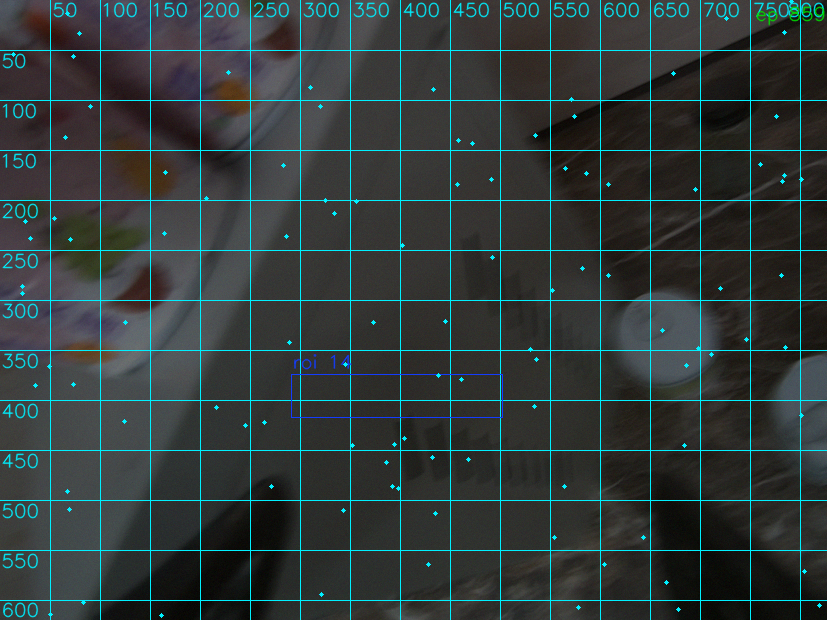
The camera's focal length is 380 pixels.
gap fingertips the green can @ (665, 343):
10.5 inches
